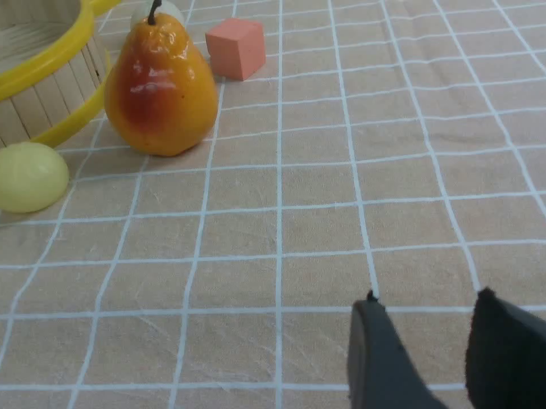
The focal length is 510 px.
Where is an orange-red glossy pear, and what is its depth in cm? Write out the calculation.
Location: (160, 98)
Opposite edges: (125, 42), (195, 145)
Span in pixels = √((195 − 125)² + (145 − 42)²) = 125 px
Real span ≈ 8.0 cm
Depth = focal length × real span / span in pixels = 510 × 8.0 / 125 = 32.6 cm
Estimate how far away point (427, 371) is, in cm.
22.7
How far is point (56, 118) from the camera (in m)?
0.395
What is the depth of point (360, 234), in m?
0.290
